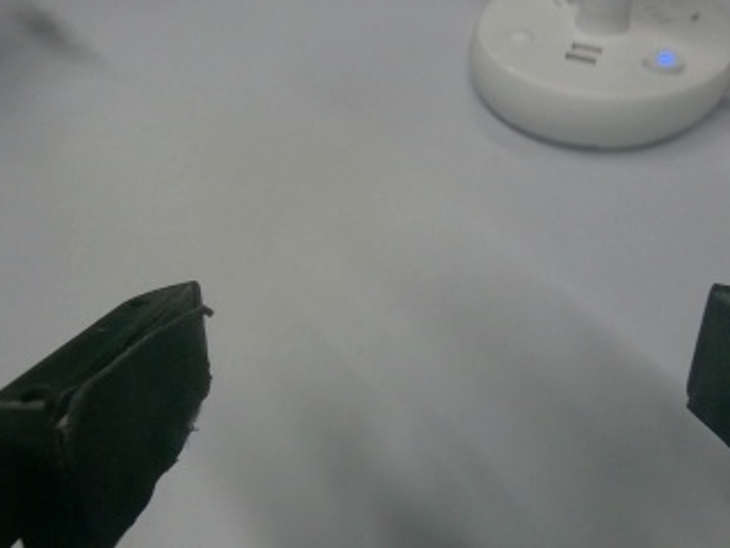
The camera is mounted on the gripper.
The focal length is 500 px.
Q1. what is distance of the spot at pixel x=680, y=163 to the camera
Use m. Return JSON.
A1. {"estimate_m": 0.204}

Q2. What's the range from the camera to the spot at pixel x=192, y=434? Use m. Return JSON.
A2. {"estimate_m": 0.161}

Q3. Which of the two, the spot at pixel x=564, y=94 or the spot at pixel x=603, y=519, is further from the camera? Return JSON.
A3. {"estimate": "spot at pixel x=564, y=94"}

Q4. Between the spot at pixel x=366, y=295 and the spot at pixel x=172, y=245, how far is it? Use m. Return JSON.
A4. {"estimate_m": 0.087}

Q5. Using depth, how far is the spot at pixel x=71, y=286 from the spot at pixel x=603, y=519? Use m. Return JSON.
A5. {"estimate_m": 0.206}

Q6. What distance is the spot at pixel x=172, y=245 from the camera at? Use m. Return JSON.
A6. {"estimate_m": 0.212}

